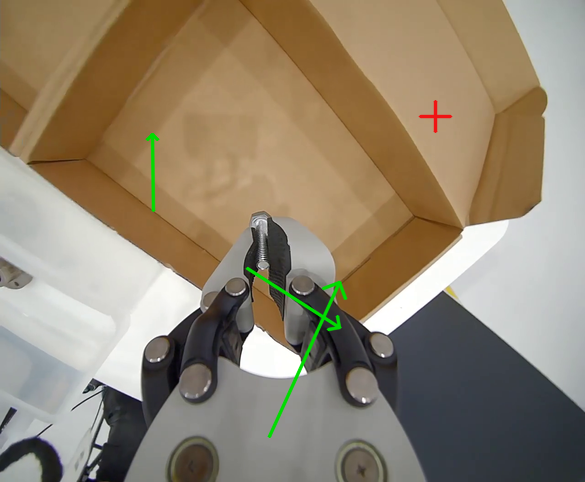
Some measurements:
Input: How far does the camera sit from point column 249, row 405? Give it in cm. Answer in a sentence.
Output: In camera coordinates, point column 249, row 405 has a depth of 5.4 centimetres.
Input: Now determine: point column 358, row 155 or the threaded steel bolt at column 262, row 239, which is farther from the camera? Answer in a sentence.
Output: For point column 358, row 155 versus the threaded steel bolt at column 262, row 239, the deeper object is point column 358, row 155.
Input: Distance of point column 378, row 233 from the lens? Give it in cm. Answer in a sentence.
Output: Looking through the camera, point column 378, row 233 is about 26.5 centimetres away.
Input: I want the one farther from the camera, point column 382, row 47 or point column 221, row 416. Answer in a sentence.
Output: Of point column 382, row 47 and point column 221, row 416, the one with the larger depth is point column 382, row 47.
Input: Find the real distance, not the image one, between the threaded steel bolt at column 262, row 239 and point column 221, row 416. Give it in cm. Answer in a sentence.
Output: The Euclidean distance from the threaded steel bolt at column 262, row 239 to point column 221, row 416 measures 8.6 centimetres.
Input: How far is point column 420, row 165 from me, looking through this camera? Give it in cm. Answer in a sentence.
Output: In this image, the depth of point column 420, row 165 is roughly 18.3 centimetres.
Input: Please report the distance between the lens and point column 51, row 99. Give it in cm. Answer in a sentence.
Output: The camera depth at point column 51, row 99 is 13.7 centimetres.
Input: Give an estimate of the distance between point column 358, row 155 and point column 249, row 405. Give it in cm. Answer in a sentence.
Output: A string stretched from point column 358, row 155 to point column 249, row 405 would measure 23.7 centimetres.
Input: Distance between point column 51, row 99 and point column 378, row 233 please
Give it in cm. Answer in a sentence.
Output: The segment joining point column 51, row 99 and point column 378, row 233 has a length of 31.6 centimetres.
